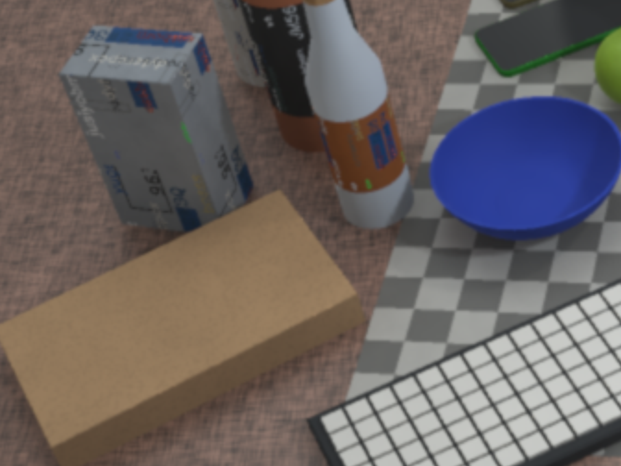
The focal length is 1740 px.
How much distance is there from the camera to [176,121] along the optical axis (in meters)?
1.360

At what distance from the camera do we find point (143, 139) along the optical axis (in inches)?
54.79

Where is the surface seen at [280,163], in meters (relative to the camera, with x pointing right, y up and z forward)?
(-0.026, 0.059, 1.494)

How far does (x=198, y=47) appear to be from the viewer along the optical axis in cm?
136.6

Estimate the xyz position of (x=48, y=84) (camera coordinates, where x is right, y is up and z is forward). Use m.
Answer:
(-0.244, 0.139, 1.652)

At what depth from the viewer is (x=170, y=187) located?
1.422 meters

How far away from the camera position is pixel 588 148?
4.566ft

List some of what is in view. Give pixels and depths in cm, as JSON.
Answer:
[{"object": "bottle", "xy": [352, 108], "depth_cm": 132.3}, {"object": "bowl", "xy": [527, 167], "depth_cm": 141.3}]

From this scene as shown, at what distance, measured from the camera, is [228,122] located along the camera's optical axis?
1424mm

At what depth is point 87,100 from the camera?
4.537 feet

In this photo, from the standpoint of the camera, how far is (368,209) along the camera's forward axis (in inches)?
54.91
